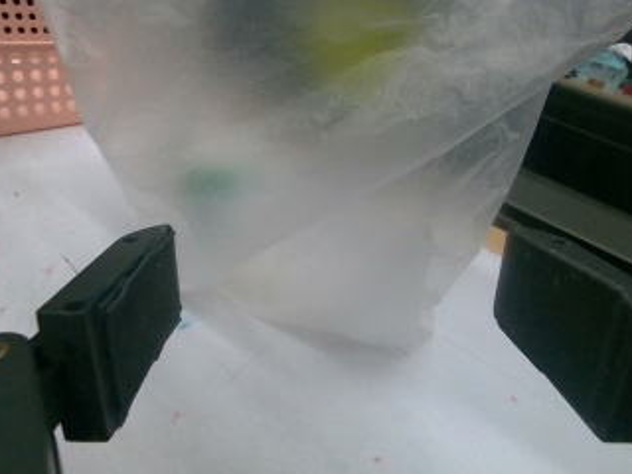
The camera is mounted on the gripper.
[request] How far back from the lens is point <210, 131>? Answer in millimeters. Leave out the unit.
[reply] 170
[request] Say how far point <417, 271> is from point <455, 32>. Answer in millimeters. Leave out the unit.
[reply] 113
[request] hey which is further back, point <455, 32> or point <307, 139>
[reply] point <307, 139>
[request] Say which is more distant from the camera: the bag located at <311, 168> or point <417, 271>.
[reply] point <417, 271>
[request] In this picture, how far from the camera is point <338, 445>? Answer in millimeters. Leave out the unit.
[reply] 215
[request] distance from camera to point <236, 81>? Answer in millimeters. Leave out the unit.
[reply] 159
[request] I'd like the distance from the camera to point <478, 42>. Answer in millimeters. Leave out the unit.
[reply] 138
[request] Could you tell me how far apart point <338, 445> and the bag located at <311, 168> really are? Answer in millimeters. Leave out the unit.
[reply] 140
